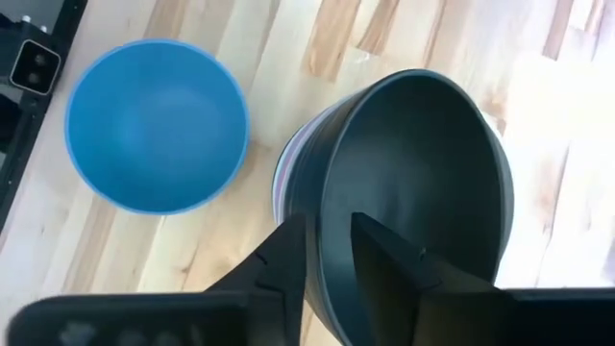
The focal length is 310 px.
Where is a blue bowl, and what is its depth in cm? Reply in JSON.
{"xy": [157, 130], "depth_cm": 31.6}
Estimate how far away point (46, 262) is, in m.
0.310
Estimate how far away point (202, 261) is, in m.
0.331
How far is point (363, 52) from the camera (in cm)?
35.9
